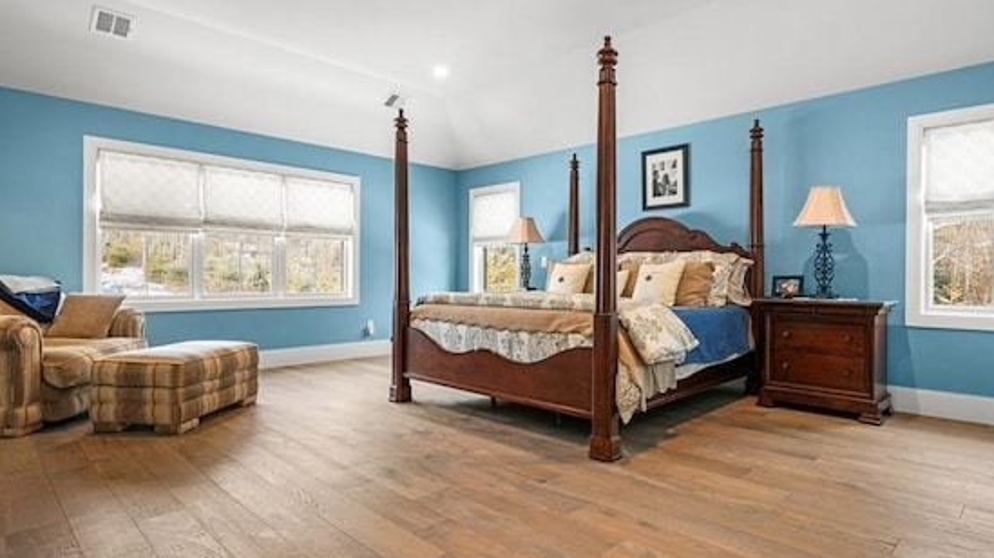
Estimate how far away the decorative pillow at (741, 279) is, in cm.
435.5
